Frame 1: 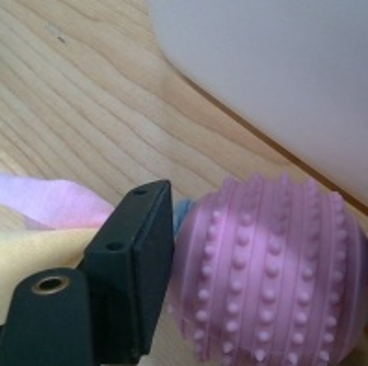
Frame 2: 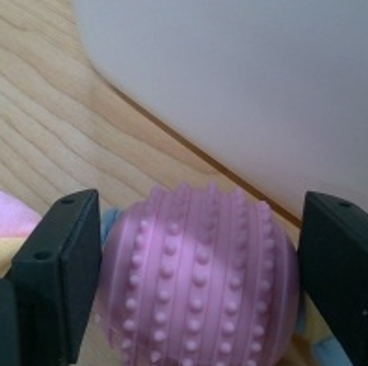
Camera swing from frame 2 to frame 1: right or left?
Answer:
Left
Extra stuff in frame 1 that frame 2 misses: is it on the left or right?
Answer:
Left
